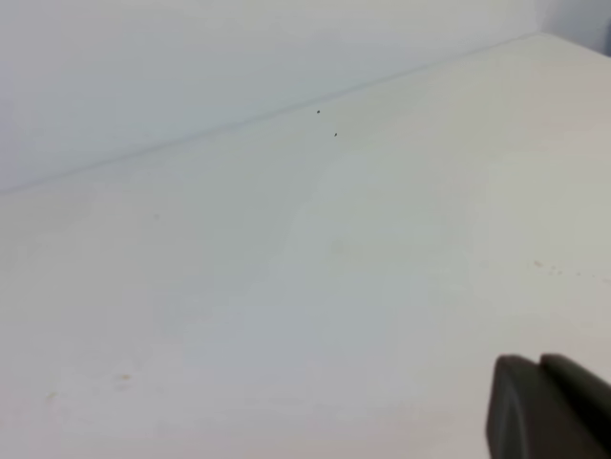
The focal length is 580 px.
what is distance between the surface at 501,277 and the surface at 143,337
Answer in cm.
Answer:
21.4 cm
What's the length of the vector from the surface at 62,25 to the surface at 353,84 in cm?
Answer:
29.5 cm
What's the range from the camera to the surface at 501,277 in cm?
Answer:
33.5 cm
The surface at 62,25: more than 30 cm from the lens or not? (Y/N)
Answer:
Y
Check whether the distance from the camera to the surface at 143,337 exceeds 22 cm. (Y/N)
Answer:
Y
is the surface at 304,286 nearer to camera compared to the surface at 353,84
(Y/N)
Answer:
Y
